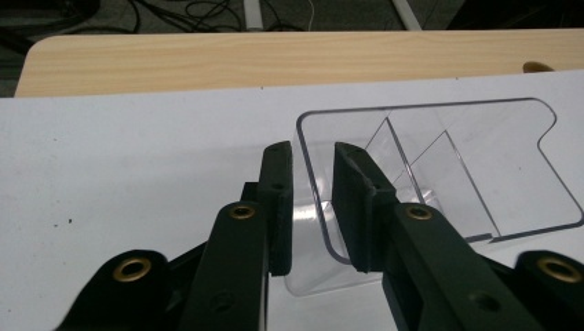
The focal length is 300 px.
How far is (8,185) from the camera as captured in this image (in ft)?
0.635

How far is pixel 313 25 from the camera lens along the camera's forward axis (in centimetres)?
133.4

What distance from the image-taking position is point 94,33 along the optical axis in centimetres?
117.4

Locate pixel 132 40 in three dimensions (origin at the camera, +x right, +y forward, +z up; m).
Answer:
(-0.161, 0.299, 0.126)

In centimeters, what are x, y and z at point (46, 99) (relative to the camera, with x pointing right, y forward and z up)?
(-19.0, 22.9, 5.1)

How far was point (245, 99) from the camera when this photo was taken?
0.837ft

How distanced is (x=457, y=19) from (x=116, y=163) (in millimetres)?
1436

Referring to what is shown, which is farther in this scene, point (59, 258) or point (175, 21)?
point (175, 21)

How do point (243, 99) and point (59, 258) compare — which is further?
point (243, 99)

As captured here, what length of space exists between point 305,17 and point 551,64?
45.54 inches

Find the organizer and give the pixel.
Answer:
(441, 166)

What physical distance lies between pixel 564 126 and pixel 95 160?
1.356ft

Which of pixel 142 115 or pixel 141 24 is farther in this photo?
pixel 141 24

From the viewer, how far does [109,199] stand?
0.198 metres

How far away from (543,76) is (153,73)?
40.6 centimetres

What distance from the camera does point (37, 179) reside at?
0.649 ft

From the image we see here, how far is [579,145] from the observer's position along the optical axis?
27.9 cm

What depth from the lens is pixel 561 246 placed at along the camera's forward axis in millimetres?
224
